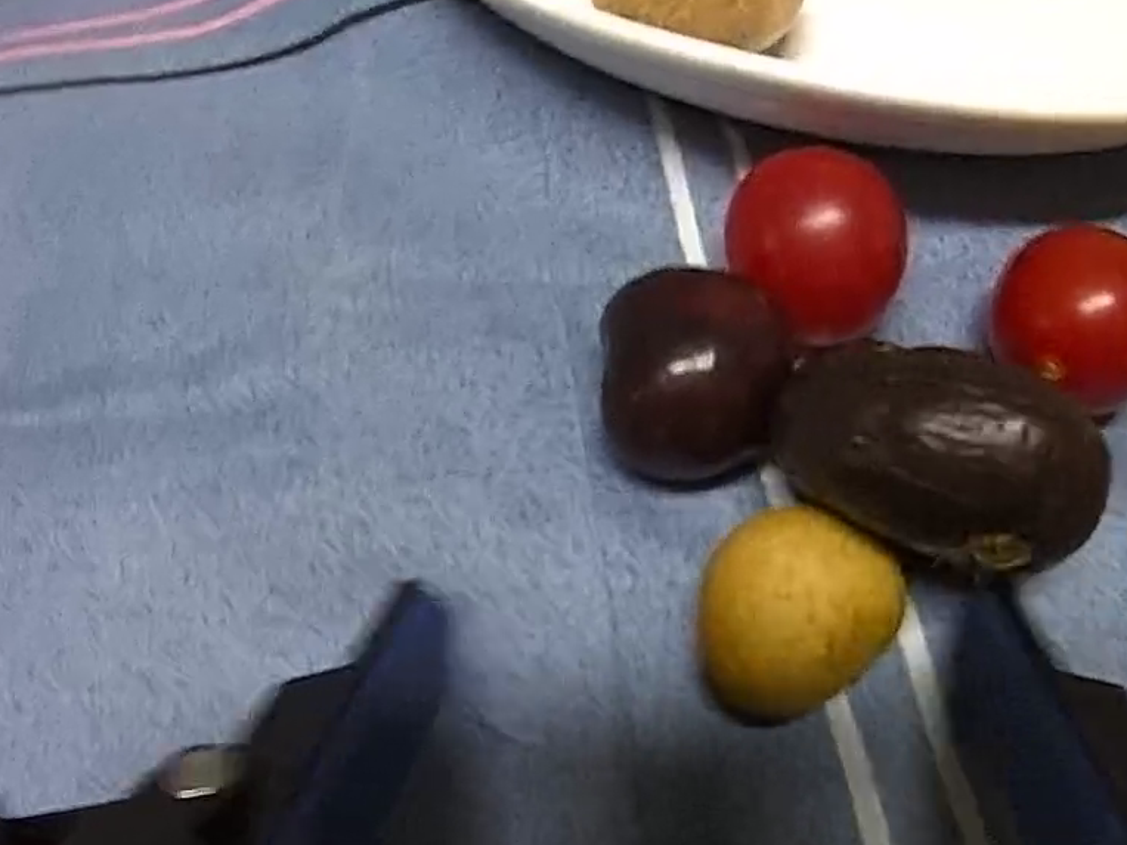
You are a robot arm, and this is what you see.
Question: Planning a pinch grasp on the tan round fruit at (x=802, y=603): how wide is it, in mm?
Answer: 27 millimetres

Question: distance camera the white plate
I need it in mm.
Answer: 195 millimetres

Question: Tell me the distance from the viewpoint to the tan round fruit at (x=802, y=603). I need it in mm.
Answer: 104 millimetres

